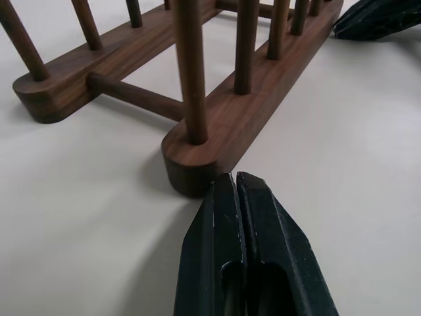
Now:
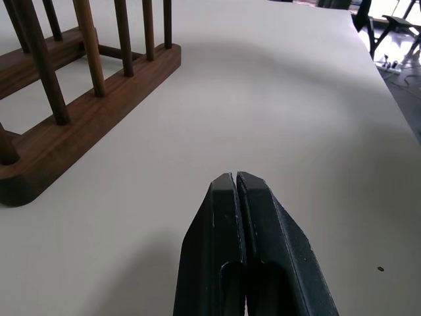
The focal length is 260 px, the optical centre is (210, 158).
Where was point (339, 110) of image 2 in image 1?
out of view
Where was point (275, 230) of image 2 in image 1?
on the gripper
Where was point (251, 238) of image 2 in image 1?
on the gripper
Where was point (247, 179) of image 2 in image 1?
on the gripper
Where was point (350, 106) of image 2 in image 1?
out of view
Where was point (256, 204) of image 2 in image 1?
on the gripper
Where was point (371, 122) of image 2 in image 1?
out of view
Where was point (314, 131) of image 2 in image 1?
out of view
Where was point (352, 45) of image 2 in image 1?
out of view
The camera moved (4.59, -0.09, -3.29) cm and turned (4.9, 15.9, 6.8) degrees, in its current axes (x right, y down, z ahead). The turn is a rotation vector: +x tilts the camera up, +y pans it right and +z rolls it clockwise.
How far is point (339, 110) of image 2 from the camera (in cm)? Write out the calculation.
Same point in image 1: out of view, so can't triangulate
Depth ≈ 24.7 cm
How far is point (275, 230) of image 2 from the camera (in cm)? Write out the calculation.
Same point in image 1: it moves with the camera, so can't triangulate
Depth ≈ 6.5 cm
